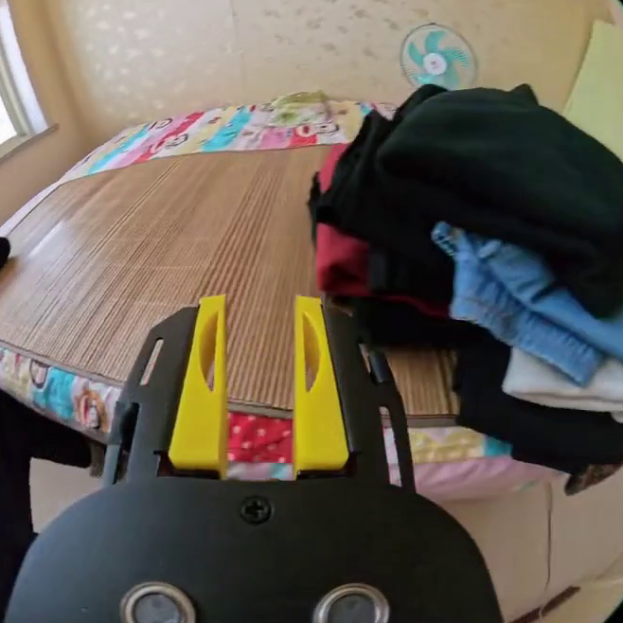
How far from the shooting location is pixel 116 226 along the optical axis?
1.544 feet

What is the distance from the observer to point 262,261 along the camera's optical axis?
0.386 m

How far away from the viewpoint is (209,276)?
0.367m

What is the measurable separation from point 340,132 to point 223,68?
834 millimetres

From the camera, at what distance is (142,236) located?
0.441 m

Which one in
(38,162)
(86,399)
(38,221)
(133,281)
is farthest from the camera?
(38,162)

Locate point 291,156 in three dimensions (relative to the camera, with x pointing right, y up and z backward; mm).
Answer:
(-40, 409, -635)

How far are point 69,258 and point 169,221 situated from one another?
256 millimetres

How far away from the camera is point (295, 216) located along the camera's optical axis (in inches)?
18.07

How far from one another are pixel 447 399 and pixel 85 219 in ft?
2.803

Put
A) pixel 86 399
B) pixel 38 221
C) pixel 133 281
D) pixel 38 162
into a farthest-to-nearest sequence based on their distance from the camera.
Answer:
pixel 38 162, pixel 38 221, pixel 133 281, pixel 86 399

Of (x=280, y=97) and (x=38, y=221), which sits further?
(x=280, y=97)

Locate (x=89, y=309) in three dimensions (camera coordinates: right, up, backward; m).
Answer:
(-0.356, 0.002, -0.329)

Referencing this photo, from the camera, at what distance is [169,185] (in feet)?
1.886

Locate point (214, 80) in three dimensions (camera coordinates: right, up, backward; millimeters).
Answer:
(-436, 1195, -990)

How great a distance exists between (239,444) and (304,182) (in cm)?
51.5

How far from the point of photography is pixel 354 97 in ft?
3.411

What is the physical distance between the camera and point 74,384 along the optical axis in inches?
9.98

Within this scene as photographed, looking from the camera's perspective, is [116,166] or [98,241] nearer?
[98,241]

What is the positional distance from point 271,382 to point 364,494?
0.763 feet

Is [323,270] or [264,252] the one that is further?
[264,252]

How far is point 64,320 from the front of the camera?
1.026 feet

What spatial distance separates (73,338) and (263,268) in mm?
320
